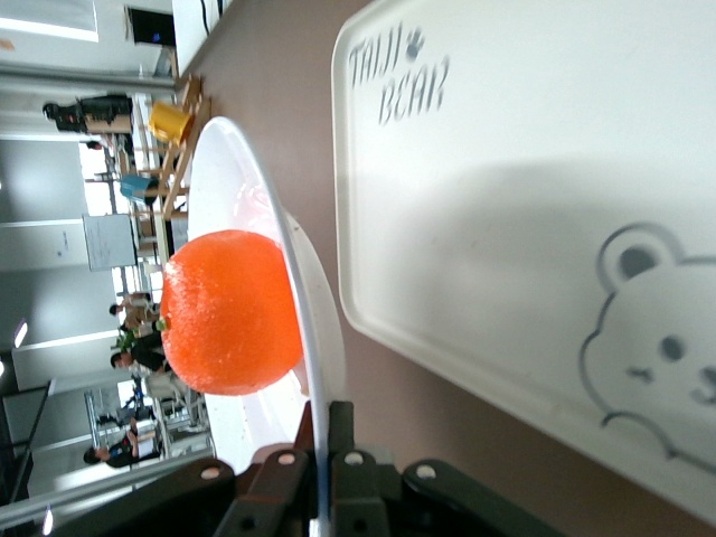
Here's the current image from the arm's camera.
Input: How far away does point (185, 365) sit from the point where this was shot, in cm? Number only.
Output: 16.8
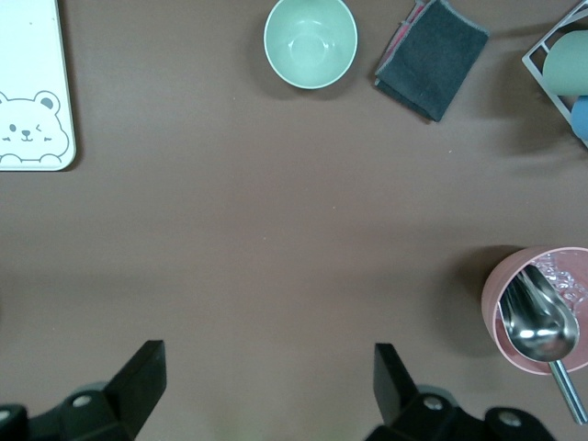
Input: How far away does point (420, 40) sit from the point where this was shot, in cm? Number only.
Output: 49.2
